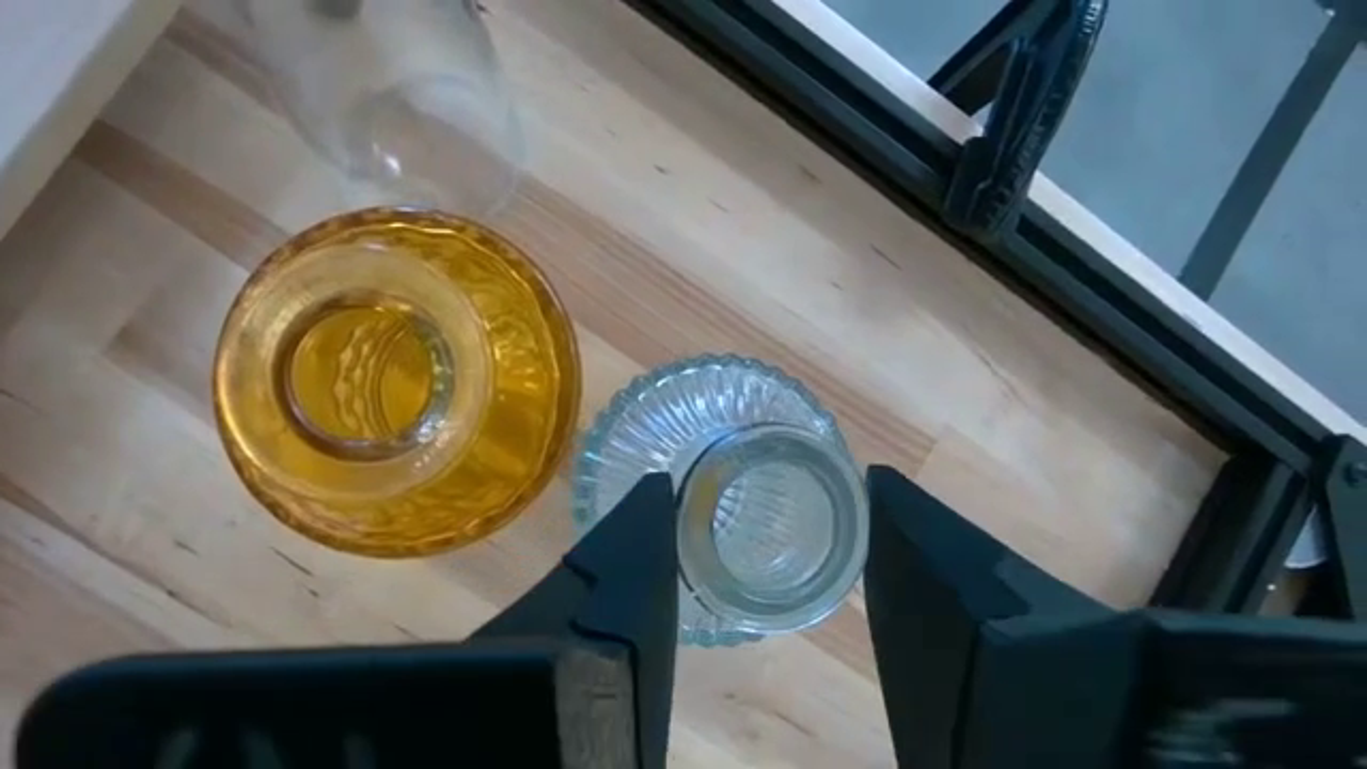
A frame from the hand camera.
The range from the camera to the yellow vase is 12.8cm.
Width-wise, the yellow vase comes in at 6.7cm.
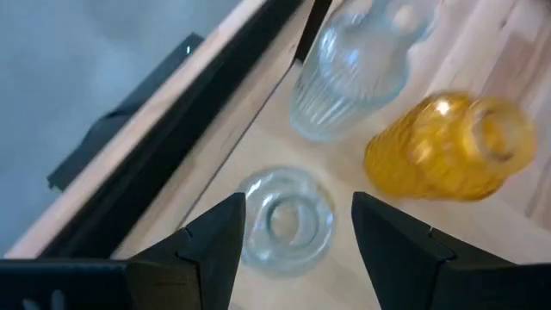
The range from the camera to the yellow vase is 15.9cm.
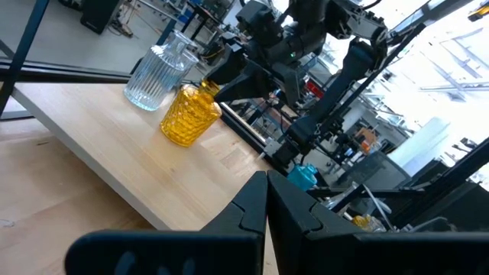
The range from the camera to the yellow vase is 36.5cm.
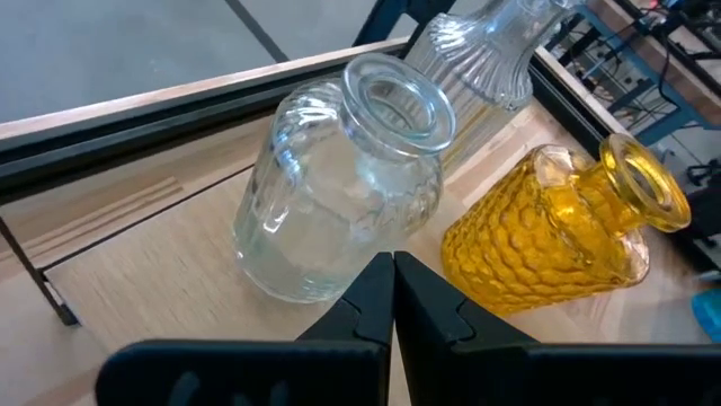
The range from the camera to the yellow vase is 15.3cm.
